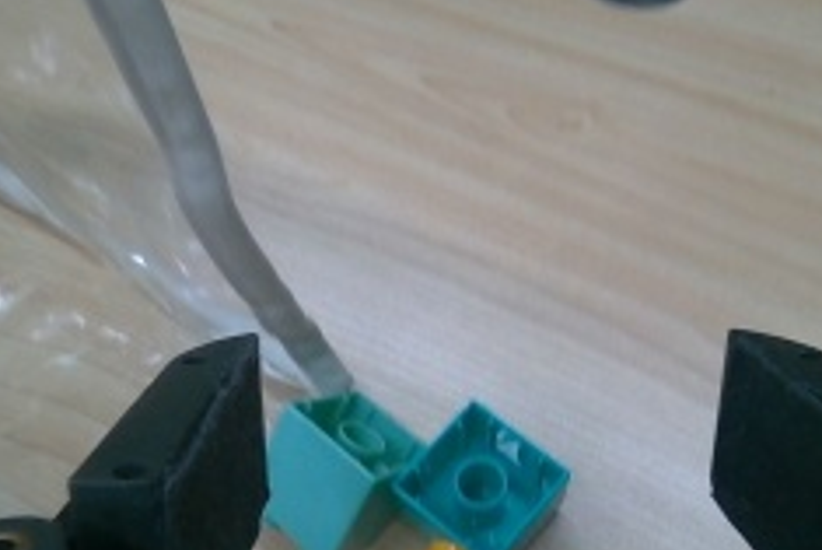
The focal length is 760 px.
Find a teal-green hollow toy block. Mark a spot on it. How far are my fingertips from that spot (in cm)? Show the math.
Where the fingertips would meet: pixel (485, 374), depth ~ 11.2 cm
Teal-green hollow toy block: pixel (341, 450), depth ~ 18.2 cm
Ahead = object depth - fingertip depth = 18.2 - 11.2 = 7.0 cm
Right of the fingertips ~ -2.9 cm
Down from the fingertips ~ 2.2 cm
Total distance = sqrt(ahead**2 + right**2 + down**2) = sqrt(7.0**2 + (-2.9)**2 + 2.2**2) = 7.9 cm
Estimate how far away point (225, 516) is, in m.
0.08
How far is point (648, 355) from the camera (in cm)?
22.5
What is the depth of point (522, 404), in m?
0.22
